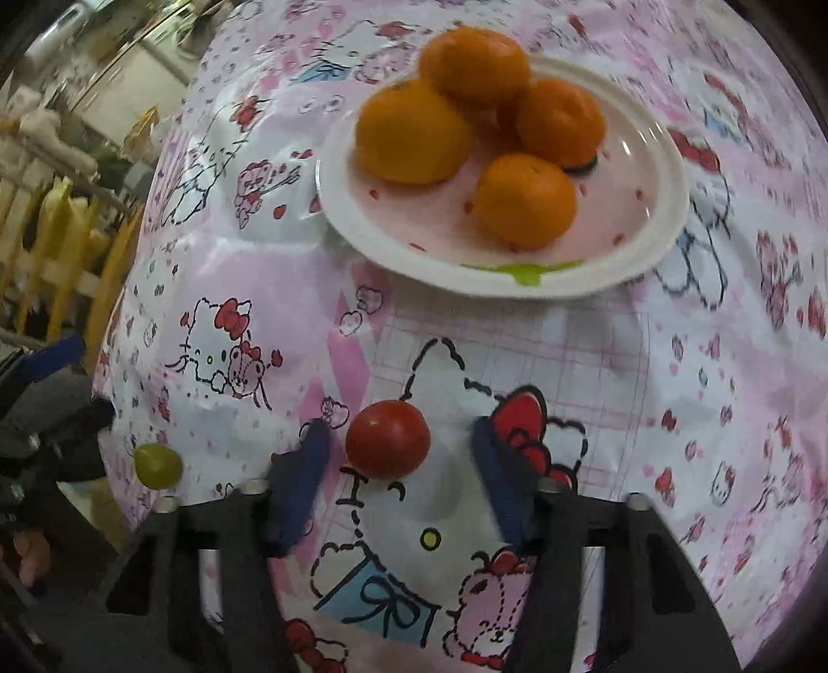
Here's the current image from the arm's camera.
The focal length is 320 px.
Question: Interpolating halfway from the small dark round fruit @ (159, 468) toward the red tomato @ (389, 438), is the new point to the right or left of where you started?
A. left
B. right
Answer: B.

Question: Which side of the small dark round fruit @ (159, 468) is the red tomato @ (389, 438) on, right or left?
A. right
B. left
Answer: A.

